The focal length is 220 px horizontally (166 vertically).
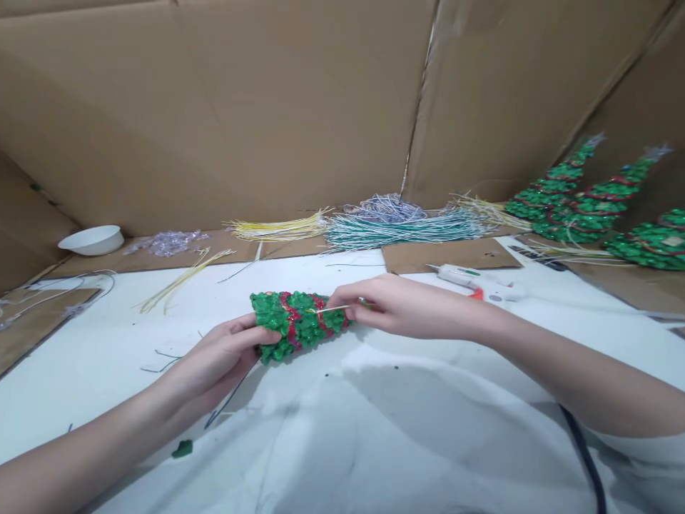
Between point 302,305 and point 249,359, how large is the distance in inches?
3.39

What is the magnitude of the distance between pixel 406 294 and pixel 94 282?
0.57 meters

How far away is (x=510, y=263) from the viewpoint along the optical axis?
1.299 ft

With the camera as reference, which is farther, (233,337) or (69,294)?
(69,294)

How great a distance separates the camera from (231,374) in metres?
0.19

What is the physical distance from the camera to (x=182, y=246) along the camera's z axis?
18.67 inches

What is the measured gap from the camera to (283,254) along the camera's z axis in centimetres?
45.0

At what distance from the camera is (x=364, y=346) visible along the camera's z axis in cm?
28.2

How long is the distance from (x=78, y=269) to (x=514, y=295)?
79.7 centimetres

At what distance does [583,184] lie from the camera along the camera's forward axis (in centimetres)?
47.6

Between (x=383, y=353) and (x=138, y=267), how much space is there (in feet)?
1.66

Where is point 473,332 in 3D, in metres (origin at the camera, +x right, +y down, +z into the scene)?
(0.087, 0.067, 0.159)

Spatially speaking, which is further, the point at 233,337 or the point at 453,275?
the point at 453,275

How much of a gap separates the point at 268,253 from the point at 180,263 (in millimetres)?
182

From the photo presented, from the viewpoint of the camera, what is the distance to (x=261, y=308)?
0.22m

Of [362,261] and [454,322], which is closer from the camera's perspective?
[454,322]

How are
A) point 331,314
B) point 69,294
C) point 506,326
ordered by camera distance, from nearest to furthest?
point 506,326, point 331,314, point 69,294

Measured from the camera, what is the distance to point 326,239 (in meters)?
0.47

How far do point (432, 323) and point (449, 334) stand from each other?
14mm

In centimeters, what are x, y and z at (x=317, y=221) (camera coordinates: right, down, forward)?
(-6.1, -11.2, 53.4)

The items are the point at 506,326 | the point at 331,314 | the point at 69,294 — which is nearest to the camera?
the point at 506,326

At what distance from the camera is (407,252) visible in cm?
42.6

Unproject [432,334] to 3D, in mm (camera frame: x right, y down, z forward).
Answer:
(63, 73, 165)
